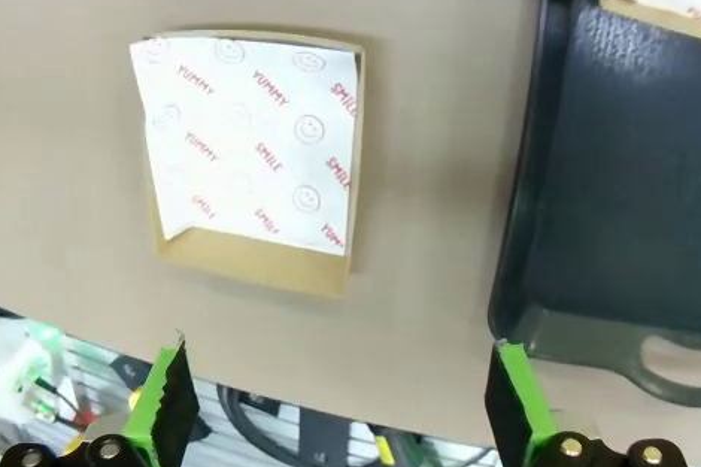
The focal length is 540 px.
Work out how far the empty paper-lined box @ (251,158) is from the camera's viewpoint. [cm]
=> The depth is 32.7 centimetres.
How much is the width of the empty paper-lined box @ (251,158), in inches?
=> It measures about 5.0 inches.
